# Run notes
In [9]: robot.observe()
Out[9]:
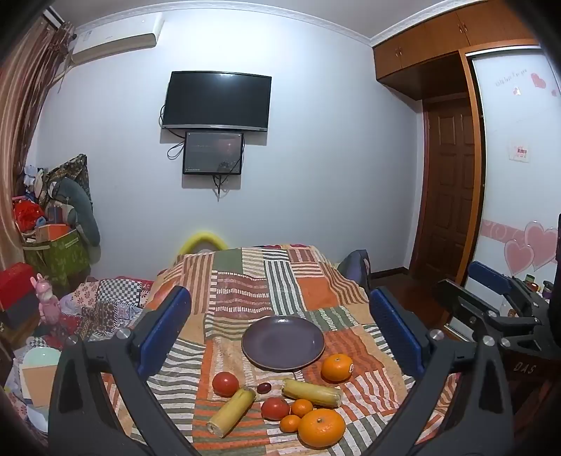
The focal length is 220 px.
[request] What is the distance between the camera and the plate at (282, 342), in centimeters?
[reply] 45.9 cm
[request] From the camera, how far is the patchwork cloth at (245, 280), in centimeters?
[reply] 70.9 cm
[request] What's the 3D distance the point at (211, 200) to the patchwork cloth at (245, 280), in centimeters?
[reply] 89.2 cm
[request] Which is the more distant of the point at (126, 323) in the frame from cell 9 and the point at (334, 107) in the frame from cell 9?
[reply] The point at (334, 107) in the frame from cell 9
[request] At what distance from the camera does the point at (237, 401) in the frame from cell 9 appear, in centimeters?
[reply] 26.3 cm
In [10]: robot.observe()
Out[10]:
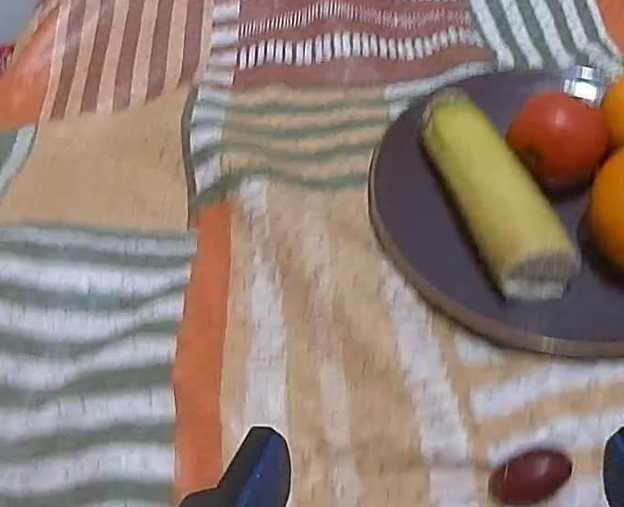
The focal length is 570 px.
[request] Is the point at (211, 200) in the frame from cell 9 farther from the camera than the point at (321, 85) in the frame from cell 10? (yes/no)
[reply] Yes
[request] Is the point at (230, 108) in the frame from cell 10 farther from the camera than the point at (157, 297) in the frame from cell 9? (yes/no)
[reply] No
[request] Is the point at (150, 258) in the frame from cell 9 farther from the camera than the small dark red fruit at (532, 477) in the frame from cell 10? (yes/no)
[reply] Yes
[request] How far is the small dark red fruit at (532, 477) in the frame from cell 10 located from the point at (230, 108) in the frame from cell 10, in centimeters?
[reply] 26.5 cm
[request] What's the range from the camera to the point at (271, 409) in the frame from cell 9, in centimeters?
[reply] 24.7 cm
